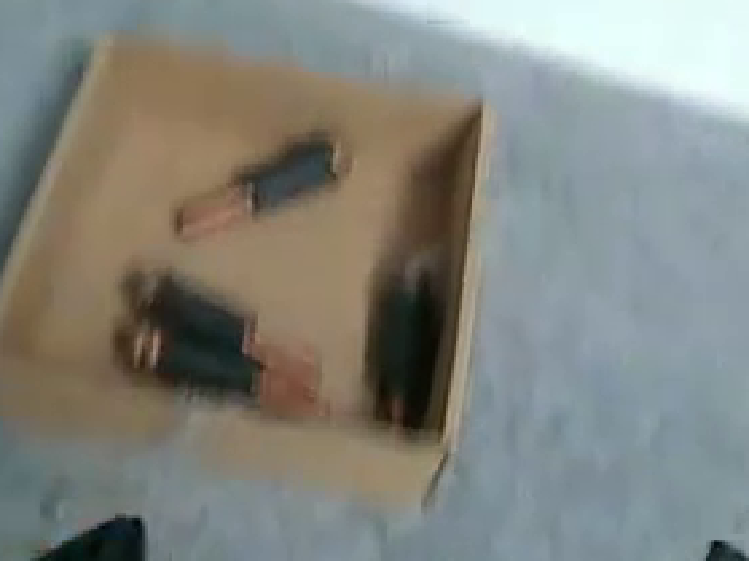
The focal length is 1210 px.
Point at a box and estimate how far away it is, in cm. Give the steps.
Position in the image: (213, 414)
Endpoints: (22, 216), (477, 312)
Size in pixels = sqrt((477 - 22)**2 + (312 - 216)**2) = 465 px
Physical size ~ 15.7 cm
Distance from the camera = focal length * physical size / size in pixels = 1210 * 15.7 / 465 = 40.9 cm
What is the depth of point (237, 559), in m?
0.394
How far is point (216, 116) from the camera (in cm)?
47.8
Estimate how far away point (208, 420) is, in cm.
37.9
